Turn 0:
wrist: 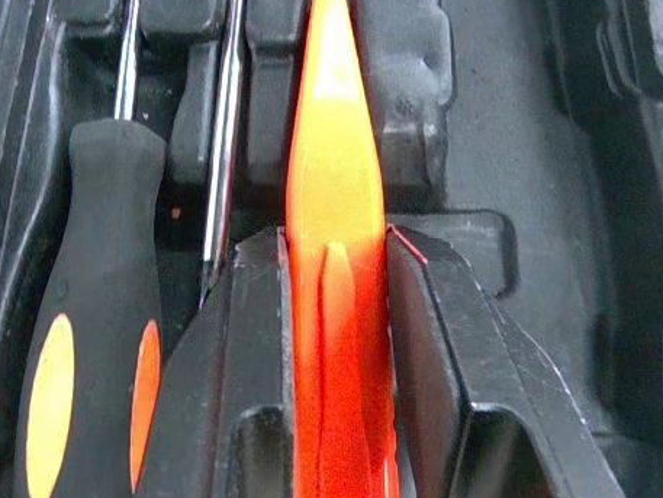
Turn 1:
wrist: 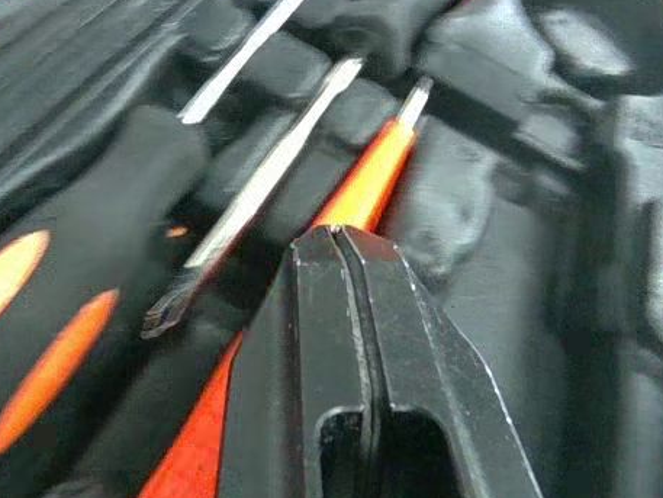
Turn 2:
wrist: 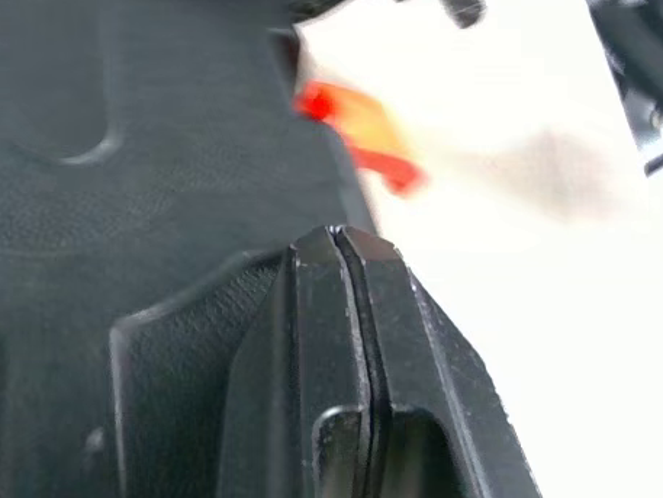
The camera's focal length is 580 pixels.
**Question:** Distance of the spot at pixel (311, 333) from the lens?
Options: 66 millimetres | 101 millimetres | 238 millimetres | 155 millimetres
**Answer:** 66 millimetres

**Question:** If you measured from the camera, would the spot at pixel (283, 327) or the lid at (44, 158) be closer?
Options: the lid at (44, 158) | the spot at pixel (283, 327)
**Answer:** the spot at pixel (283, 327)

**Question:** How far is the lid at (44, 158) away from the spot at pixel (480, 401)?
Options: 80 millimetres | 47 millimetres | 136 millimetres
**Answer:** 80 millimetres

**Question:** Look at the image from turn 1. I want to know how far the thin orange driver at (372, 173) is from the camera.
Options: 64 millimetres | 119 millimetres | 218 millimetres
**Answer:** 119 millimetres

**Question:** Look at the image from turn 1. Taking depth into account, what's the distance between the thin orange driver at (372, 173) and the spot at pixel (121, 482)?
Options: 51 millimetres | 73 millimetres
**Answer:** 73 millimetres

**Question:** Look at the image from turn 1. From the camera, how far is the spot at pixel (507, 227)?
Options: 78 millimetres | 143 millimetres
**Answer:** 143 millimetres

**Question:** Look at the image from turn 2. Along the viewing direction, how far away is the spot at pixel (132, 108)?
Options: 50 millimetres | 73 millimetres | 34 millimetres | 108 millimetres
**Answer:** 108 millimetres

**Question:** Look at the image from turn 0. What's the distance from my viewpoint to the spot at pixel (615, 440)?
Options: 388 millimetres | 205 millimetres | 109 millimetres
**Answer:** 109 millimetres

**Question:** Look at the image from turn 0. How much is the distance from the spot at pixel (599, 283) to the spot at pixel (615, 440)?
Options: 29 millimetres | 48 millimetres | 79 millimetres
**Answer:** 29 millimetres

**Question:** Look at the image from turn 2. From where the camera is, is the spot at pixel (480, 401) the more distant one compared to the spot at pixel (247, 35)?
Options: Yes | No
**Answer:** No

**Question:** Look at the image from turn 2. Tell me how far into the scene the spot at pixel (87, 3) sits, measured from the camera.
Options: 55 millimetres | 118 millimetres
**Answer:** 118 millimetres

